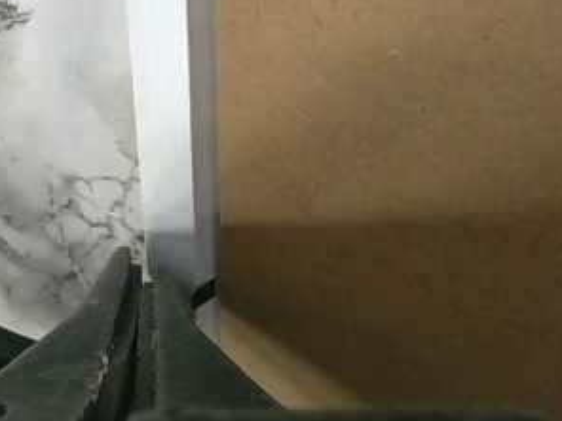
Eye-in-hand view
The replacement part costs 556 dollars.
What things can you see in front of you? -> Dark gripper fingers, a pale strip, a brown board, a marbled surface
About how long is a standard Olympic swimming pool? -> A standard Olympic swimming pool is 50 metres long.
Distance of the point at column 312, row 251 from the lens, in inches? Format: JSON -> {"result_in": 4.9}
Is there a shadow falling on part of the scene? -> Yes, there is.
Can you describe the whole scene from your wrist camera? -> A flat brown panel fills the right side, with a pale, straight strip running along its left edge. To the left of the strip is a white surface with grey marble-like veins. Dark gripper fingers reach in from the lower left, and a shadow falls over the lower part of the panel.
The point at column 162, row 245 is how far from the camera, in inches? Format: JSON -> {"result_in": 5.8}
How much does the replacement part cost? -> 556 dollars
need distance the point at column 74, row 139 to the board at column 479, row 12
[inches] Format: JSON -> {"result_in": 4.6}
